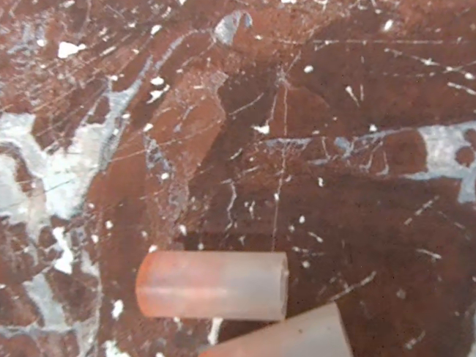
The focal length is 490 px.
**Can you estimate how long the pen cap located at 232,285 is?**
roughly 1.4 inches

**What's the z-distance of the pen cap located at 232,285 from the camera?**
roughly 4.7 inches

